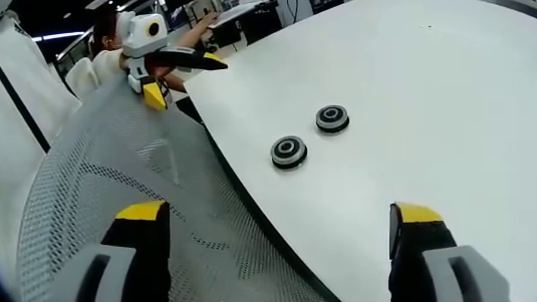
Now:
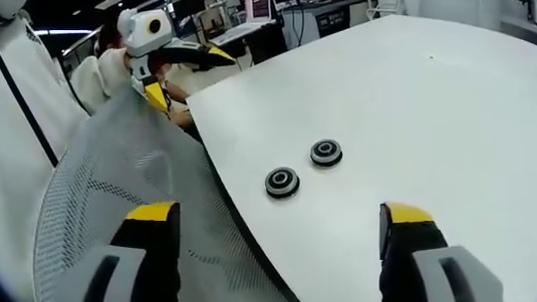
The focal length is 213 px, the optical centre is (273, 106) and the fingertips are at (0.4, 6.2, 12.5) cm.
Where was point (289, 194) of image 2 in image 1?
[296, 164]
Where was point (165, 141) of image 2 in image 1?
[165, 128]
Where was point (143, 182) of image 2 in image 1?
[141, 166]
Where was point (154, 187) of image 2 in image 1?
[154, 172]
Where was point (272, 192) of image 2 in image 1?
[278, 162]
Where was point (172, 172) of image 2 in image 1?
[174, 159]
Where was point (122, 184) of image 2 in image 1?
[119, 167]
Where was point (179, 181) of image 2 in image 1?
[181, 168]
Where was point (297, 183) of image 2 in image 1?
[304, 151]
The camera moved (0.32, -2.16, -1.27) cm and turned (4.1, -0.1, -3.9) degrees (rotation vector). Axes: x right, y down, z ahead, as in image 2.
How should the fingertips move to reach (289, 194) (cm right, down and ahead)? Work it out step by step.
Same point in image 1: (296, 164)
Lens distortion: too large to triangulate
Depth ≈ 24.4 cm
Right of the camera ≈ 1.9 cm
Down from the camera ≈ 10.7 cm
From the fingertips = (right, down, depth) - fingertips = (1.9, 10.7, 24.4) - (0.4, 6.2, 12.5) = (1.5, 4.5, 11.9) cm
Would the fingertips close on that exact spot? no
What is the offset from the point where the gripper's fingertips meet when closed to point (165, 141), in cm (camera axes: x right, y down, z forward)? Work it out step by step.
Same point in image 1: (165, 128)
Lens distortion: too large to triangulate
Depth ≈ 31.9 cm
Right of the camera ≈ -18.0 cm
Down from the camera ≈ 5.9 cm
From the fingertips = (right, down, depth) - fingertips = (-18.0, 5.9, 31.9) - (0.4, 6.2, 12.5) = (-18.4, -0.3, 19.4) cm
Would the fingertips close on that exact spot? no
